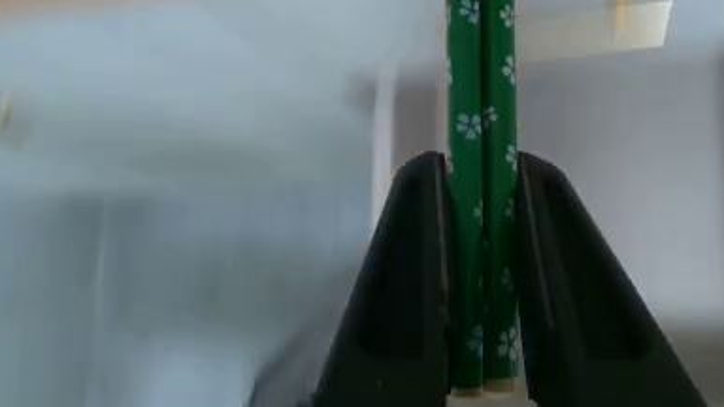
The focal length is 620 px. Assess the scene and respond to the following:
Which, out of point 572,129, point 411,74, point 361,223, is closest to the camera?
point 411,74

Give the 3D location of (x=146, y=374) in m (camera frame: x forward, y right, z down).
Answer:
(1.258, -0.414, 0.331)

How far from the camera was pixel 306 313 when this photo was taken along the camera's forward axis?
1100 millimetres

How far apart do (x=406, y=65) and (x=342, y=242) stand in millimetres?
687

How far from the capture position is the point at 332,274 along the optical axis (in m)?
1.07

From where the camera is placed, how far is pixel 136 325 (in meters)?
1.27

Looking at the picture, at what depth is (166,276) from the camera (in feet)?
4.03

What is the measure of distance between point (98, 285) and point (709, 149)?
3.770 ft

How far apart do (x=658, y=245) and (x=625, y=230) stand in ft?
0.11

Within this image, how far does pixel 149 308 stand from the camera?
124.8cm

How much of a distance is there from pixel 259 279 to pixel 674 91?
798mm

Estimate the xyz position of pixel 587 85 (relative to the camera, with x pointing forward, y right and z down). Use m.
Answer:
(0.580, 0.221, -0.116)

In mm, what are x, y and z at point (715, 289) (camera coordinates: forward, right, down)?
(511, 312, 76)

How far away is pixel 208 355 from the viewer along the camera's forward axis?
1.19 meters

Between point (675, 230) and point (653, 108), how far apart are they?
0.12 m

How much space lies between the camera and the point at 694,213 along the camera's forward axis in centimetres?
52.5

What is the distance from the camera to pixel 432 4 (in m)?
0.31

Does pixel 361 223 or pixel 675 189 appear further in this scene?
pixel 361 223

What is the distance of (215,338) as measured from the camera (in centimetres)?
118.5

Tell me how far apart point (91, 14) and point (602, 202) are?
44.3 cm

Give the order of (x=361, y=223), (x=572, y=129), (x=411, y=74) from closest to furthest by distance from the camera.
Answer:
1. (x=411, y=74)
2. (x=572, y=129)
3. (x=361, y=223)

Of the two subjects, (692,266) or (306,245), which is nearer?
(692,266)
